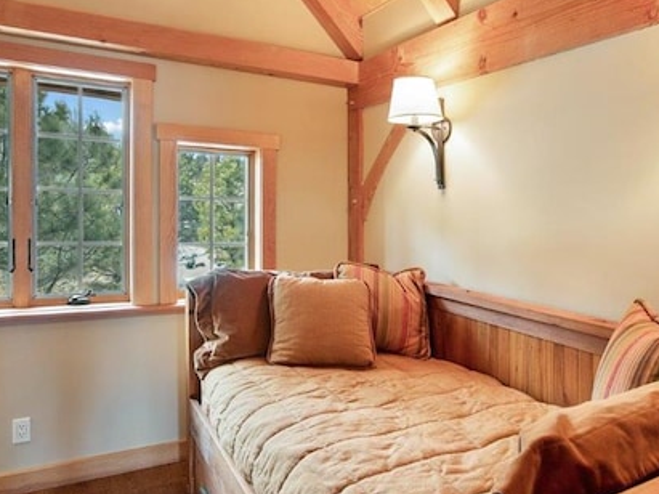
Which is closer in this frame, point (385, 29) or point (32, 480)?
point (32, 480)

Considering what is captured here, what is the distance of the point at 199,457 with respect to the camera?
7.83 feet

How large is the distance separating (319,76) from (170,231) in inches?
51.8

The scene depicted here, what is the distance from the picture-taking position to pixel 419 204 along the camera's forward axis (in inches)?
111

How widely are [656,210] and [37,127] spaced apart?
9.20 ft

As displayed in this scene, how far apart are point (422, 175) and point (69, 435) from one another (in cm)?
227

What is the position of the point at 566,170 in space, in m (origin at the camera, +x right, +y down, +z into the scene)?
(0.94, -0.30, 1.96)

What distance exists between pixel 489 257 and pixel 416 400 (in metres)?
0.83

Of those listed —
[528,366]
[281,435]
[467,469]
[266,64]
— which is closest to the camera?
[467,469]

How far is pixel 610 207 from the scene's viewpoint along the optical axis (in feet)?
5.95

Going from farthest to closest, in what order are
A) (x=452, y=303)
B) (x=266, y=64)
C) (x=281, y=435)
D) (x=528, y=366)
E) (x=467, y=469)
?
(x=266, y=64)
(x=452, y=303)
(x=528, y=366)
(x=281, y=435)
(x=467, y=469)

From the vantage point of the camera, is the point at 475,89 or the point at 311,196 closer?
the point at 475,89

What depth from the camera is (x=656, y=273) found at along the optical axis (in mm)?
1679

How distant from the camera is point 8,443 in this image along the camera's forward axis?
99.8 inches

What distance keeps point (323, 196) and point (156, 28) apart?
1.36 meters

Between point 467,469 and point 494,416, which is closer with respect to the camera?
point 467,469

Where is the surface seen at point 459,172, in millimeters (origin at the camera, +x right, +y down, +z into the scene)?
(658, -377, 2515)

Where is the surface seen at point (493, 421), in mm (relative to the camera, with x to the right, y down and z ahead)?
(538, 568, 1659)

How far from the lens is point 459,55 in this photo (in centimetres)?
245

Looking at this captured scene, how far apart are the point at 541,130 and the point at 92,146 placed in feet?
7.39

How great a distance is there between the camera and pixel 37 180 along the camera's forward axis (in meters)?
2.62

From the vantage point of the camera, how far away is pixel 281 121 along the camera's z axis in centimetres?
315

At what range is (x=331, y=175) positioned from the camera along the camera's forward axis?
3.34m
